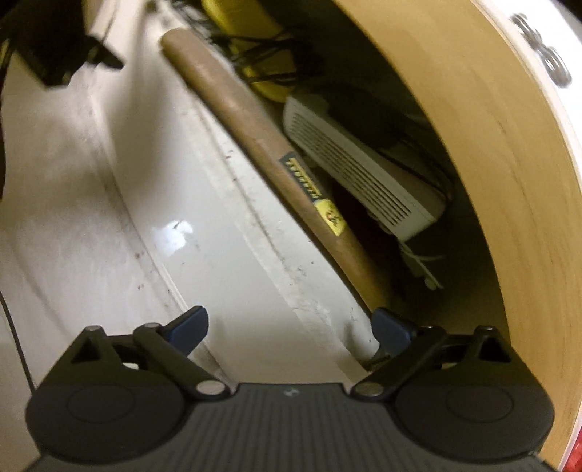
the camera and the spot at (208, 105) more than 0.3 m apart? no
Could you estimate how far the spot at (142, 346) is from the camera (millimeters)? 72
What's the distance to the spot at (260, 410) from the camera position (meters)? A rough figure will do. 0.05
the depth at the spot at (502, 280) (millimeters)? 85
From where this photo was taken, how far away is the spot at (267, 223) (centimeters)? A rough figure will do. 18
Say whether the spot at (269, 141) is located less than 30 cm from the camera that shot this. yes
